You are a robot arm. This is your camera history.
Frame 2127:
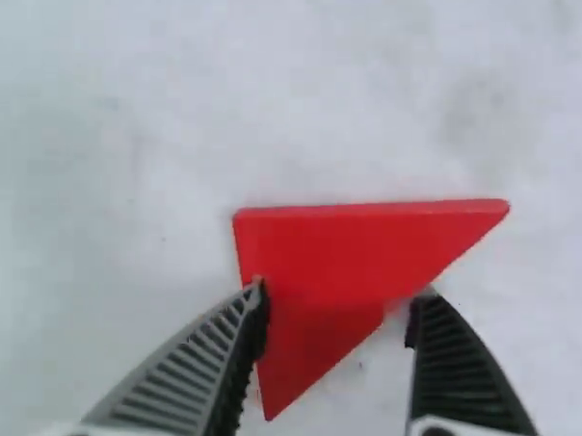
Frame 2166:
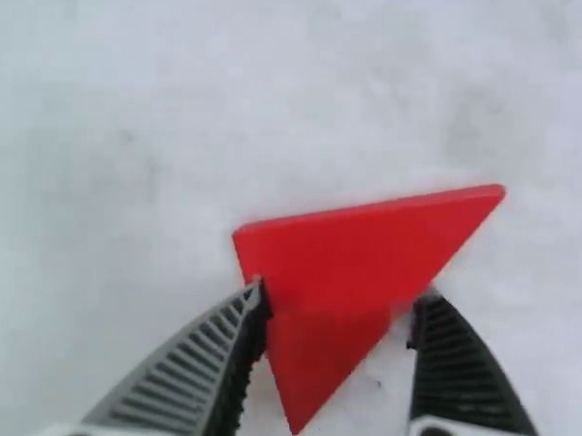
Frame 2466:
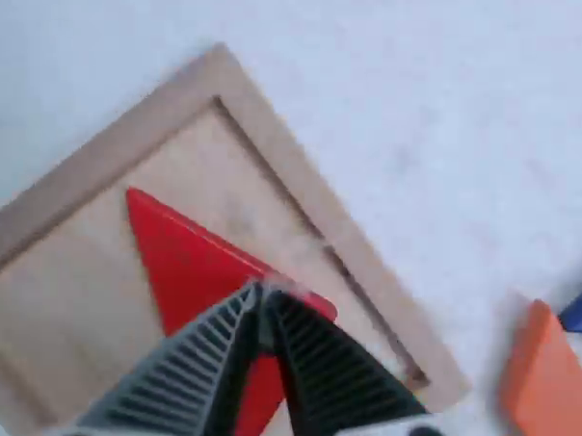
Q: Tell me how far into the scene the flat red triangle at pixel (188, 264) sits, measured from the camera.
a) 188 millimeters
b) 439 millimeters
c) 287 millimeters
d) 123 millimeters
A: d)
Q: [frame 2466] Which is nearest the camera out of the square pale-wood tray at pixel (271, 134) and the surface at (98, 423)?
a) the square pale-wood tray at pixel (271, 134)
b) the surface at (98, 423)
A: b)
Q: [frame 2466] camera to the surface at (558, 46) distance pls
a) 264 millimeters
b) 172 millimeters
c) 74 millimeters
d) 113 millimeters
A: d)
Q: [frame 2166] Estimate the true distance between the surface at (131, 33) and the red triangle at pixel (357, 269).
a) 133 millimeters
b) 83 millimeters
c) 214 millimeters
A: b)
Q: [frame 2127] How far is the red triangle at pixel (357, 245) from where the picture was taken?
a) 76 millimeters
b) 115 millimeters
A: b)
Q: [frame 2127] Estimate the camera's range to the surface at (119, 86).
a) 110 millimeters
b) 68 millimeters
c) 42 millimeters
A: a)
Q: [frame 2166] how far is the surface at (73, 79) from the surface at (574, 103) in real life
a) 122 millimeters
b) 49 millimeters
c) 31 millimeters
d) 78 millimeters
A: a)
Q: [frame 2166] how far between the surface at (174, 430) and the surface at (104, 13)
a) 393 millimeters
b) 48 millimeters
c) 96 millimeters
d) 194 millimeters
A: c)
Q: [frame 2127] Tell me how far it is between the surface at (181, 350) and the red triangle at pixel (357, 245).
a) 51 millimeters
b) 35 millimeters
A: a)
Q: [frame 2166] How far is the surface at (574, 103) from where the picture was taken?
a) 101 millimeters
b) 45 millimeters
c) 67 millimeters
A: a)
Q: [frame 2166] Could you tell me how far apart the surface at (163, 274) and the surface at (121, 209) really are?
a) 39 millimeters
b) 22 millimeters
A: b)
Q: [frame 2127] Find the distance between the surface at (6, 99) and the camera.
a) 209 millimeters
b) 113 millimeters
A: b)
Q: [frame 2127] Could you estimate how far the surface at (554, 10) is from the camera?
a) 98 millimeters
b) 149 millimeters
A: a)
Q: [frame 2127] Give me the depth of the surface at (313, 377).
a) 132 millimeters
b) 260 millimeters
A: a)
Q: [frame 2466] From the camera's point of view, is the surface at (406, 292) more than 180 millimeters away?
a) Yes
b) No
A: b)
